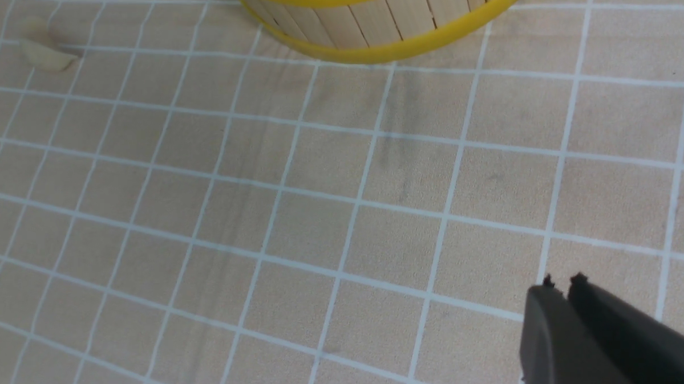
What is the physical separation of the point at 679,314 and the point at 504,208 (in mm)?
84

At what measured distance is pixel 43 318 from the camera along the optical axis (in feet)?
1.105

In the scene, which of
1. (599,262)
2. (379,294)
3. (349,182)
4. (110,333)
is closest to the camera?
(599,262)

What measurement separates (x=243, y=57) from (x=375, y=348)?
20.2 centimetres

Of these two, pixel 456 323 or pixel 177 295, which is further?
pixel 177 295

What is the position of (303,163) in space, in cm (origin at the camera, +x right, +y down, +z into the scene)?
(-2.2, -1.6, 29.9)

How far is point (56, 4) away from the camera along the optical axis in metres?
0.431

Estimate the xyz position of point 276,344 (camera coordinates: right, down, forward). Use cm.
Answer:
(-3.4, 8.0, 27.3)

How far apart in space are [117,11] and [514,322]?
0.357 meters

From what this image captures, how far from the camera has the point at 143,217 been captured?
0.331 m

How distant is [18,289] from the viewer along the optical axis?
353mm

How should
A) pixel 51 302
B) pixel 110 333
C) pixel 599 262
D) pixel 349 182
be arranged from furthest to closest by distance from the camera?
pixel 51 302
pixel 110 333
pixel 349 182
pixel 599 262

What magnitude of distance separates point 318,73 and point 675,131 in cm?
19.0

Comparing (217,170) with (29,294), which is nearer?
(217,170)

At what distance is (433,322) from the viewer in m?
0.247

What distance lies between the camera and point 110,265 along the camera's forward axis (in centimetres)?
32.9

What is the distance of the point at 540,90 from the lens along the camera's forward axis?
0.855ft

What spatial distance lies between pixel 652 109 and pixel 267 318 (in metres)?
0.217

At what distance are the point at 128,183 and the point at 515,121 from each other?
24.4cm

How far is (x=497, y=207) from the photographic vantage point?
0.251m

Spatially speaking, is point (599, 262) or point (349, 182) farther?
point (349, 182)

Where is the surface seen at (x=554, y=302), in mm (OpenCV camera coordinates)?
(41, 21, 99)

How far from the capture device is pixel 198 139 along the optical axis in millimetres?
333
